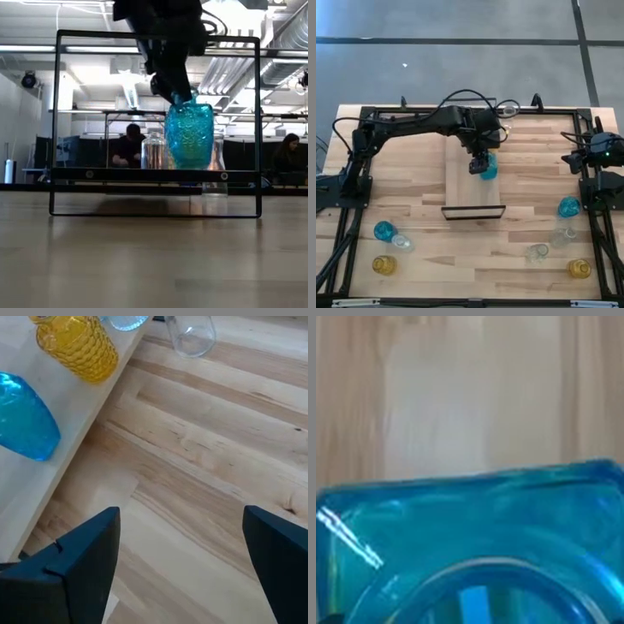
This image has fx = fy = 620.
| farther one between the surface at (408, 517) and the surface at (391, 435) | The surface at (391, 435) |
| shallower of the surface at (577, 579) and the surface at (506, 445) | The surface at (577, 579) |
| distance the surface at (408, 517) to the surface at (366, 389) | 174mm |
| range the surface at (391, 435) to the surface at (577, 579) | 194mm |
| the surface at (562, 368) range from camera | 293mm |
